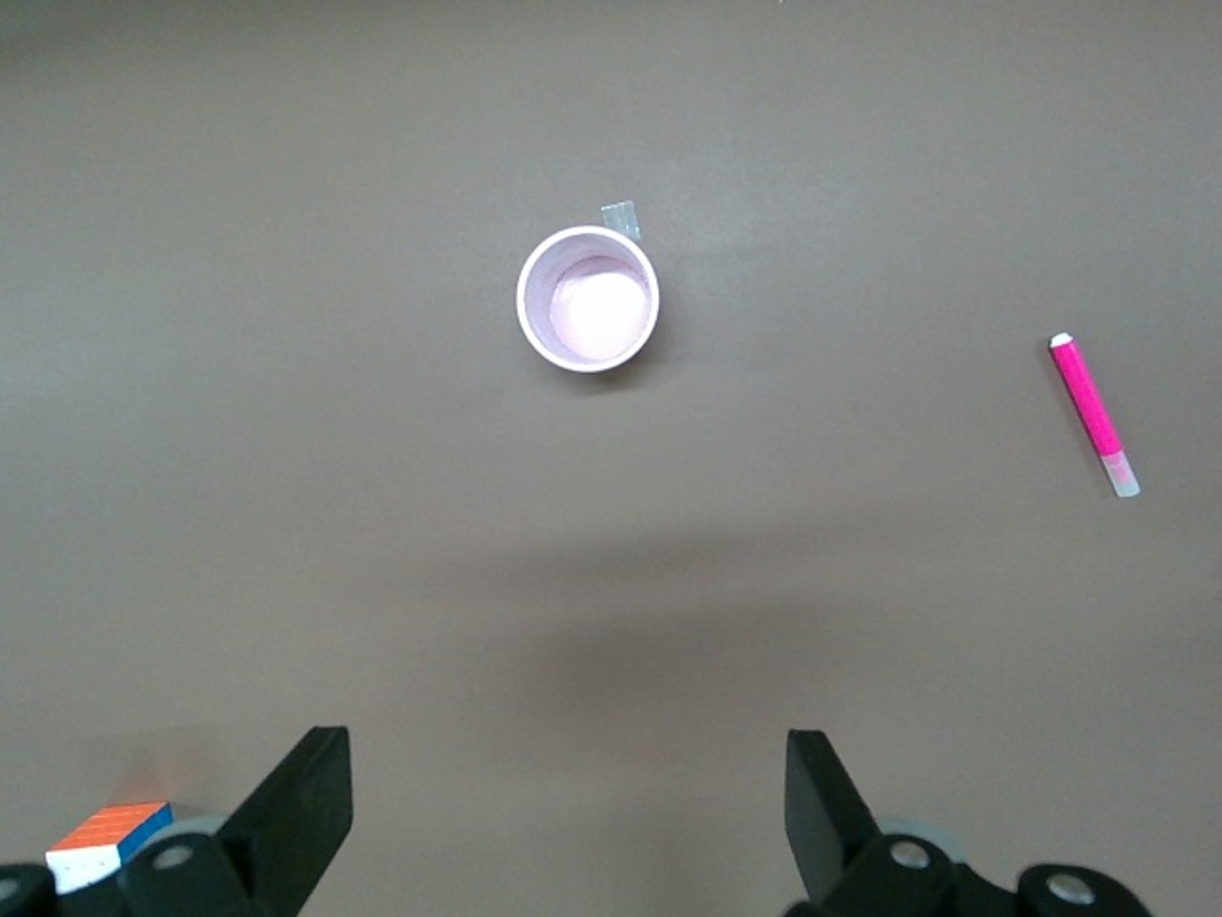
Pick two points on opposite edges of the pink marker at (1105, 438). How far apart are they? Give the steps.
Actual size ≈ 13.5 cm
Edge pixels: (1058, 334), (1132, 496)
Apparent size = √((1132 − 1058)² + (496 − 334)²) = 178 px
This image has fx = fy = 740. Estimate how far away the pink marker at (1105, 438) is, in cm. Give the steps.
Distance from the camera = focal length × actual size / apparent size = 740 × 13.5 / 178 = 56.1 cm
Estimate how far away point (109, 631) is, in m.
0.620
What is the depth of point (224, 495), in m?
0.597
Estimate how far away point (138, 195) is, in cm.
56.9
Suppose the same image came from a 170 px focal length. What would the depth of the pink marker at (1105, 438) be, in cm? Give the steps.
Distance from the camera = focal length × actual size / apparent size = 170 × 13.5 / 178 = 12.9 cm
